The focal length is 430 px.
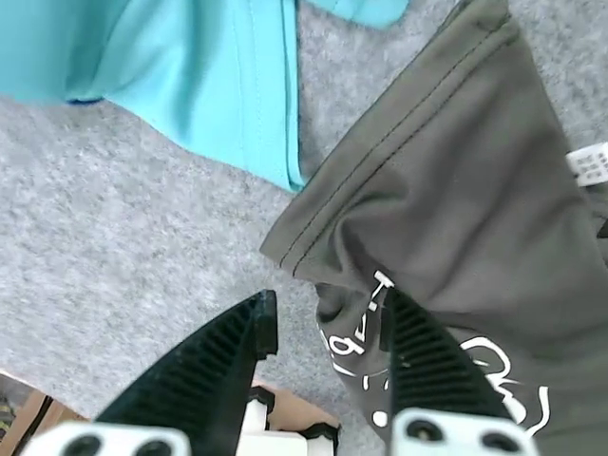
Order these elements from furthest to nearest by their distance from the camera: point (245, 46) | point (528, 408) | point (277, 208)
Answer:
point (528, 408) > point (277, 208) > point (245, 46)

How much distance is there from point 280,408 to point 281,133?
0.18 metres

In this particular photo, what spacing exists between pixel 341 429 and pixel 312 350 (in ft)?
0.27

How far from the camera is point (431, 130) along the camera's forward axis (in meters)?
0.16

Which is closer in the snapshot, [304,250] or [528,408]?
[304,250]

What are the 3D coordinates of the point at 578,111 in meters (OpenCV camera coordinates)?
(0.108, -0.043, 0.165)

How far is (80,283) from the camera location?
0.690ft

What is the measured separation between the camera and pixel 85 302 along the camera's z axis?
8.53 inches

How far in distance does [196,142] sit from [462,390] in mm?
123

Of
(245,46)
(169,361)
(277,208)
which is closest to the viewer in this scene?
(169,361)

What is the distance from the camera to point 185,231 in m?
0.19

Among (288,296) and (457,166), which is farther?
(288,296)

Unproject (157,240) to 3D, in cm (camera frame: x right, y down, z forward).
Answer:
(-6.2, 0.7, 19.6)

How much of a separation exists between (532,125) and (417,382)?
0.376 feet

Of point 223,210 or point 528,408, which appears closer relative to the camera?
point 223,210

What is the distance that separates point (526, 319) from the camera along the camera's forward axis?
0.661 ft

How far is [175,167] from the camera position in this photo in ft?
0.58

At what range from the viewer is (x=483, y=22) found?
144mm

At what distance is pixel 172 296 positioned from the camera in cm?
21.5

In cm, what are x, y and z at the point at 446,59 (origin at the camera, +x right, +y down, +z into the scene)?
(5.2, -5.7, 14.9)

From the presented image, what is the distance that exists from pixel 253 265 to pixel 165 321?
0.06 metres

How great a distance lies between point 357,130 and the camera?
162 millimetres
